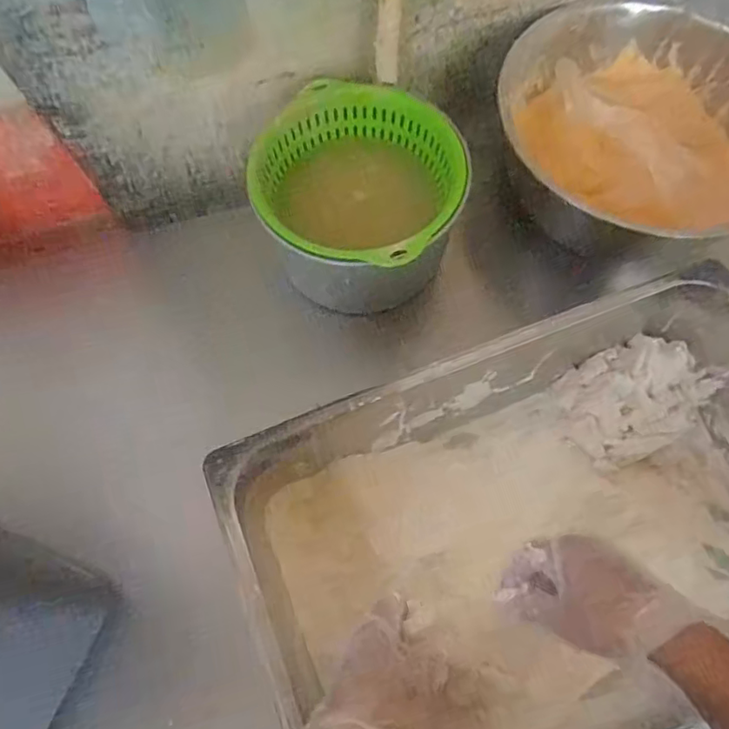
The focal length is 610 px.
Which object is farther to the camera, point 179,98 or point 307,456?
point 179,98

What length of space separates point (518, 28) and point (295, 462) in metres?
0.605

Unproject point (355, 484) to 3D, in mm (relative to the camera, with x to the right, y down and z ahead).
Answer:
(-9, 121, 608)

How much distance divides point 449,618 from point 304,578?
144 millimetres

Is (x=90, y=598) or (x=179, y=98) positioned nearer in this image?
(x=90, y=598)

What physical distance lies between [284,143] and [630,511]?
551 mm

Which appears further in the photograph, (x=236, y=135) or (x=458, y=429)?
(x=236, y=135)

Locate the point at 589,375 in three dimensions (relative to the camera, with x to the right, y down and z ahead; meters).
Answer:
(0.246, 0.012, 0.661)

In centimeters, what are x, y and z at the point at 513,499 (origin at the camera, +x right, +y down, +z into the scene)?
(16.0, 14.5, 64.7)

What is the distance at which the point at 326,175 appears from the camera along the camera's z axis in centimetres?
70.8

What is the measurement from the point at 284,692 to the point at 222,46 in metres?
0.610

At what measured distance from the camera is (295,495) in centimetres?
62.0

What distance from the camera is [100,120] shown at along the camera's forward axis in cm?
66.7

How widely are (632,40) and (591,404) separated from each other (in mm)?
496

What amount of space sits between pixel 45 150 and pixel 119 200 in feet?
0.391

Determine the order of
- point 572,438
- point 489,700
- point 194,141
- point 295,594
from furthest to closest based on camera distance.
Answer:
1. point 194,141
2. point 572,438
3. point 295,594
4. point 489,700

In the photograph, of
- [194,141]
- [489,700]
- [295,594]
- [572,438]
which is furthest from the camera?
[194,141]

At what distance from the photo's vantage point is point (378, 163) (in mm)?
709

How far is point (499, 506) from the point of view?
642mm

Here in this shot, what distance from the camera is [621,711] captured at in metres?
0.472

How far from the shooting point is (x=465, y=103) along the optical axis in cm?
81.9

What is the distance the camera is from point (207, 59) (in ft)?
2.103

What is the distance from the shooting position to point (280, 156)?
68.6cm
